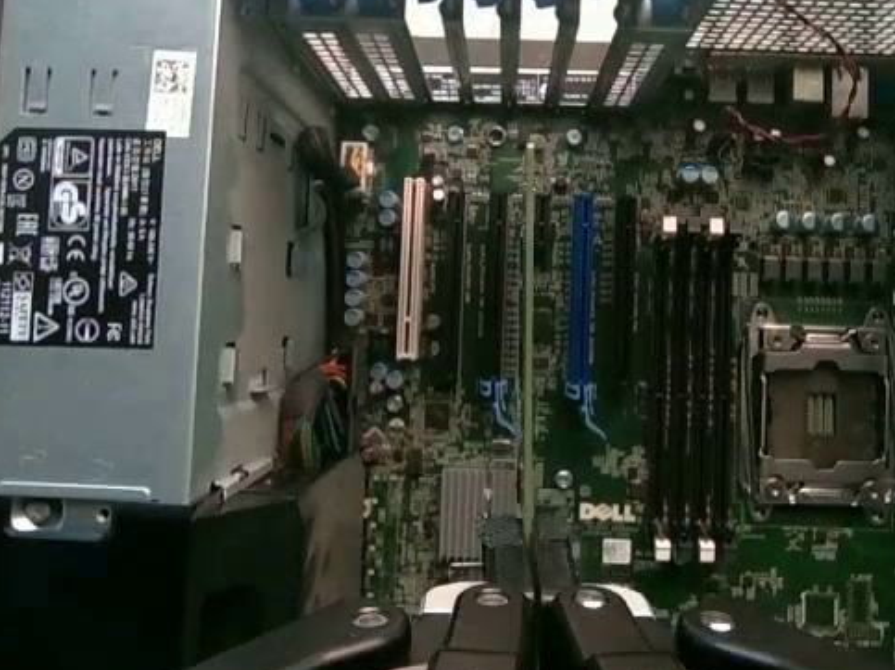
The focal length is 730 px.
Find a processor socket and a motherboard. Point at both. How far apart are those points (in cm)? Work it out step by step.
Processor socket: pixel (819, 389), depth: about 34.6 cm
Motherboard: pixel (692, 330), depth: about 35.1 cm
Gap across the image: about 6.6 cm
Depth gap = 35.1 - 34.6 = 0.5 cm
Straight-line distance = sqrt(gap across the image^2 + depth gap^2) = sqrt(6.6^2 + 0.5^2) = 6.6 cm
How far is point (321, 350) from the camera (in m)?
0.346
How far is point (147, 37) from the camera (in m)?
0.217
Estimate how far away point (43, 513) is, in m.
0.208
